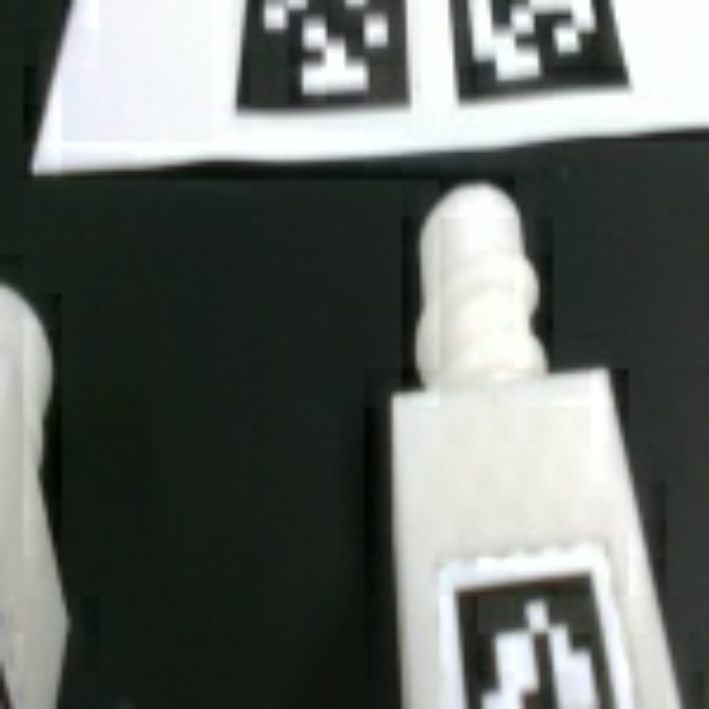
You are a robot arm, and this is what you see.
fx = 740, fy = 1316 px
Q1. What's the depth of the point at <484, 11> in this frame in mm? Leave out the unit.
A1. 225

Q2. Checking: how far is the point at <517, 167> from my camera right now in mm? Leave out the unit.
A2. 196

Q3. Camera distance of the point at <134, 583> in mm? Leave out the unit.
A3. 152

Q4. Quick one: the point at <314, 134> nearer the lens than the point at <668, 333>?
A4. No

Q5. Is the point at <470, 333> out past 270 millimetres from the camera?
A5. No

Q6. Report the depth value at the point at <181, 248>. Report lengths in mm. Leave out the unit.
A6. 192

Q7. The point at <517, 167> and the point at <134, 583>: distance in mm? Leave out the unit.
A7. 111

